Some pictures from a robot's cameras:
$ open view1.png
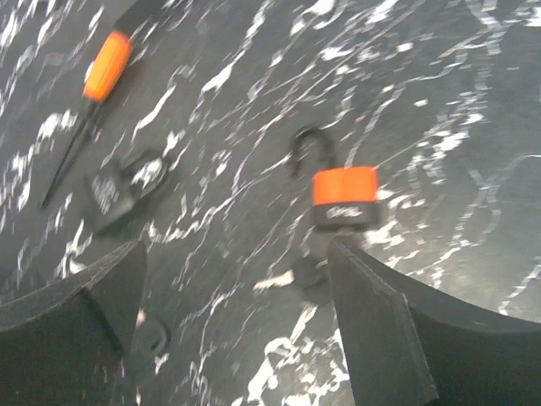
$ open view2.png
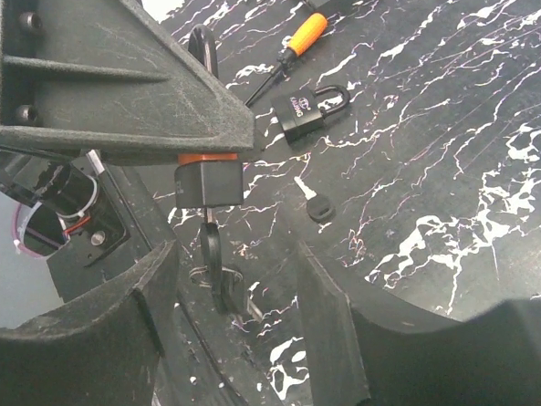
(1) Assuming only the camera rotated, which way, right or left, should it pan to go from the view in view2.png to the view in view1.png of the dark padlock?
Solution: right
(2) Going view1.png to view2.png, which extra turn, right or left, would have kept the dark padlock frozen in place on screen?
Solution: right
